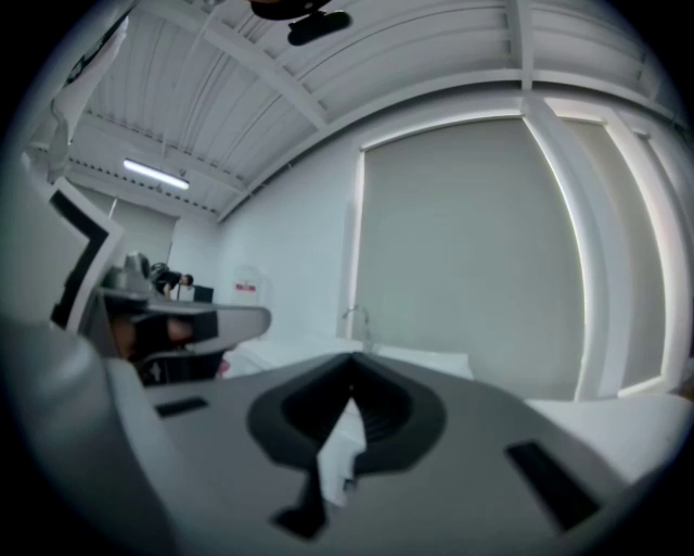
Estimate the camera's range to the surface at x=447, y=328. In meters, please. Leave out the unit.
0.84
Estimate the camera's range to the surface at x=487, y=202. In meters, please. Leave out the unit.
0.80
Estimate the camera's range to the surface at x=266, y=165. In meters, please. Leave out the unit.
2.04
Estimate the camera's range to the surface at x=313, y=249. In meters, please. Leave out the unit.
1.30
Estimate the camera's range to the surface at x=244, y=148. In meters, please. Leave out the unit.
1.67
